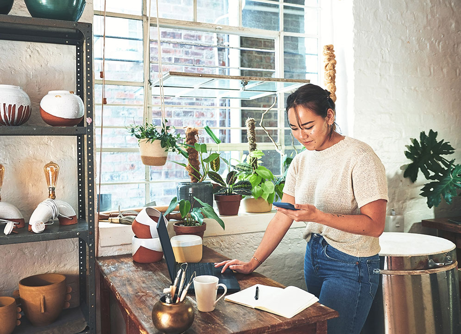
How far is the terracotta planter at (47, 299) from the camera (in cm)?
207.6
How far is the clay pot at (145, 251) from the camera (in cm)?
230.3
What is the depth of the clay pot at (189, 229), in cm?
249.0
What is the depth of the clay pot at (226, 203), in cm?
292.0
